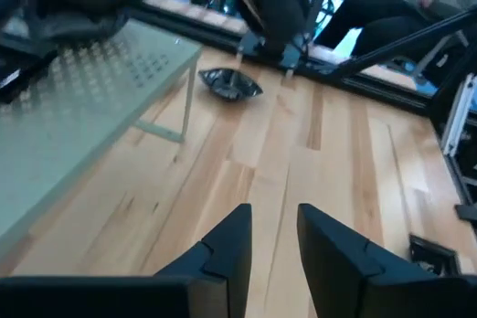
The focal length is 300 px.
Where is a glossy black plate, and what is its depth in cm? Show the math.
Location: (227, 82)
Opposite edges: (202, 70), (254, 96)
Size in pixels = sqrt((254 - 202)**2 + (96 - 70)**2) = 58 px
True size ~ 9.8 cm
Depth = focal length * true size / size in pixels = 300 * 9.8 / 58 = 50.7 cm
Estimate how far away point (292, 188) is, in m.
0.391
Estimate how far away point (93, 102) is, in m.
0.217
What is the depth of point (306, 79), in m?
0.606
